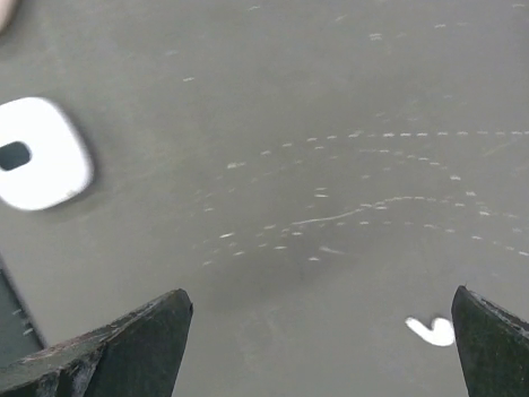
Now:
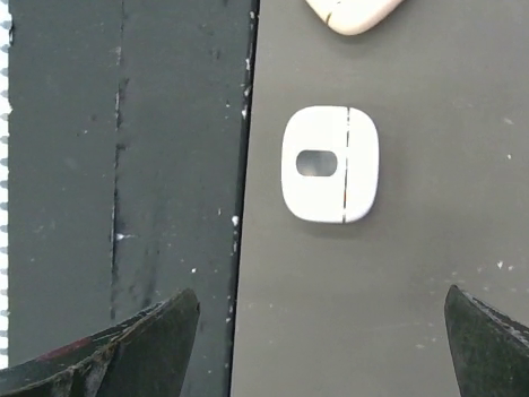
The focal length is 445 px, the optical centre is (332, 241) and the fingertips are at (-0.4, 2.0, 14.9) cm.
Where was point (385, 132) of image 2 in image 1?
[74, 107]
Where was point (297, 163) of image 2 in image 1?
out of view
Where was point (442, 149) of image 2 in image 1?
[133, 99]
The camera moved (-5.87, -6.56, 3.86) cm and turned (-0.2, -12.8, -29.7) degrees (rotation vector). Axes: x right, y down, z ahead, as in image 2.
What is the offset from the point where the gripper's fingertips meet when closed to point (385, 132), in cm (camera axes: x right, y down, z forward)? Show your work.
Same point in image 1: (74, 107)
Lens distortion: small
Without the rotation = (74, 107) rotated by (0.2, 12.8, 29.7) degrees = (279, 38)
Disparity in x = 279 − 385 = -106 px
Pixels from centre = 279 − 332 = -53 px
Depth = (focal length × move right − pixels from centre × move ahead) ÷ disparity = (445 × (-5.87) − (-53) × 3.86) ÷ (-106) = (-2612.15 − (-204.58)) ÷ (-106) = -2407.57 ÷ (-106) = 22.7 cm
Right of the camera = (x − centre x) × depth ÷ focal length = (385 − 332) × 22.7 ÷ 445 = 2.7 cm
Down from the camera = (y − centre y) × depth ÷ focal length = (132 − 241) × 22.7 ÷ 445 = -5.6 cm
From the fingertips = (right, down, depth) − fingertips = (2.7, -5.6, 22.7) − (-0.4, 2.0, 14.9) = (3.1, -7.6, 7.8) cm
Would the fingertips close on that exact spot? no
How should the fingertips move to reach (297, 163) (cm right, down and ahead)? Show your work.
Same point in image 1: out of view, so can't triangulate
Estimated depth ≈ 20.2 cm
Right of the camera = (x − centre x) × depth ÷ focal length = (297 − 332) × 20.2 ÷ 445 = -1.6 cm
Down from the camera = (y − centre y) × depth ÷ focal length = (163 − 241) × 20.2 ÷ 445 = -3.5 cm
From the fingertips = (right, down, depth) − fingertips = (-1.6, -3.5, 20.2) − (-0.4, 2.0, 14.9) = (-1.2, -5.5, 5.3) cm
Would the fingertips close on that exact spot? no
